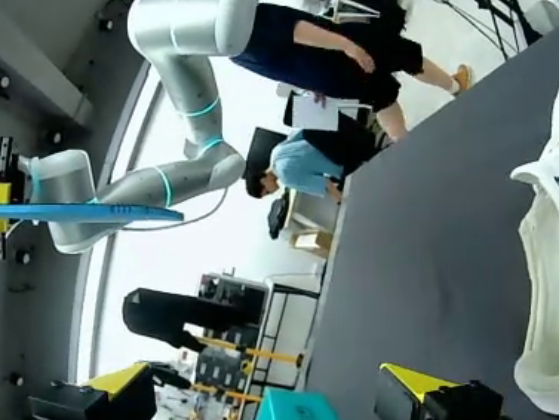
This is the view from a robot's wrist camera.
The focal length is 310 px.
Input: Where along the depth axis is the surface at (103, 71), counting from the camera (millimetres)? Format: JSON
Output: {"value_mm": 2894}
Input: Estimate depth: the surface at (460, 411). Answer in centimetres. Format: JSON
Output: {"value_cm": 5.7}
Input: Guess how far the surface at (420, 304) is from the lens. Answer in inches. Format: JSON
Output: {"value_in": 18.1}
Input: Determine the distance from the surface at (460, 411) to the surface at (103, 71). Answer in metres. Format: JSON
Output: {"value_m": 3.852}
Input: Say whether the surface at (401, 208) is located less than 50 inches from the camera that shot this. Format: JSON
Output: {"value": true}
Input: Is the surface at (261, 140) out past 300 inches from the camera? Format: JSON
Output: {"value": false}
